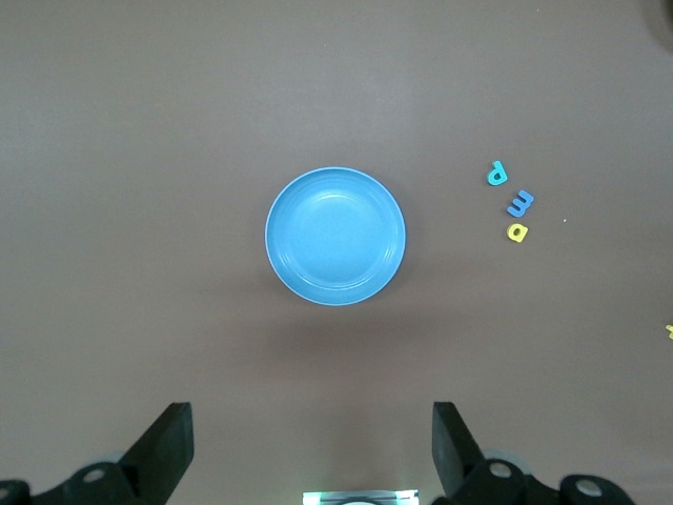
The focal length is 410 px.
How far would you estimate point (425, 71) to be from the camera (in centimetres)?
55.5

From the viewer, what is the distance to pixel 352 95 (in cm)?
56.3

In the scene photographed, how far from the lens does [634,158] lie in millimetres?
573

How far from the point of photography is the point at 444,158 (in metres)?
0.58

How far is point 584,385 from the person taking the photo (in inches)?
25.18

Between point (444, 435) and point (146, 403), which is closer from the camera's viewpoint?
point (444, 435)

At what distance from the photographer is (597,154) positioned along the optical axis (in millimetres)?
572

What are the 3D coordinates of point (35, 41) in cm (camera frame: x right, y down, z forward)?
(-41.7, -29.5, 55.5)

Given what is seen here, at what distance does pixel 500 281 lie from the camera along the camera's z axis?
610 mm

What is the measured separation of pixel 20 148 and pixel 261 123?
352 mm

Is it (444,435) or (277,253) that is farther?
(277,253)

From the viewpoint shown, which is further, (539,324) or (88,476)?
(539,324)

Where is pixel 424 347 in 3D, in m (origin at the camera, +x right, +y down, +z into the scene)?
(0.131, 0.140, 0.632)

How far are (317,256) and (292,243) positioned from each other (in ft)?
0.13

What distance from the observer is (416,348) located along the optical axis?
632 mm

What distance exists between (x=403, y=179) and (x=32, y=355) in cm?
64.3

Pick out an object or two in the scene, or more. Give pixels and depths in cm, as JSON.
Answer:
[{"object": "blue plate", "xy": [334, 236], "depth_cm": 59.5}]

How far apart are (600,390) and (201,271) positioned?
2.140 feet
